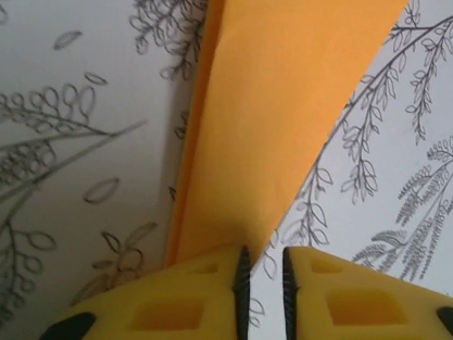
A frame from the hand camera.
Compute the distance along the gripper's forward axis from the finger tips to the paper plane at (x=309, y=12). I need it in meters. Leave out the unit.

0.026

